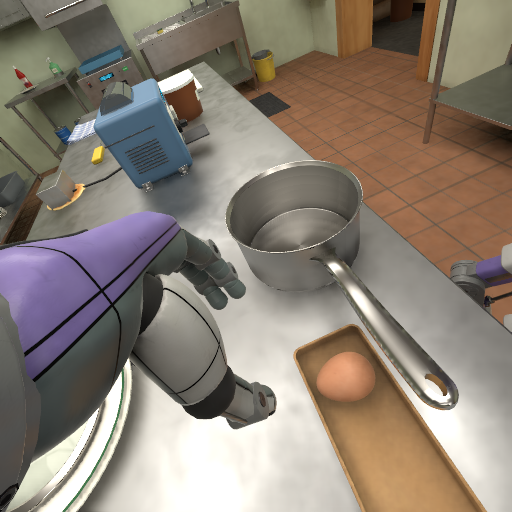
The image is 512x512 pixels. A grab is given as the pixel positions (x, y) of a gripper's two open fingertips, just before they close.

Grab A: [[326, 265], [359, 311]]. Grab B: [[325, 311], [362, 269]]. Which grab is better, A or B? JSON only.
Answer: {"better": "B", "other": "too_narrow"}

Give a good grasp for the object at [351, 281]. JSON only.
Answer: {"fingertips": [[325, 301], [357, 273]]}

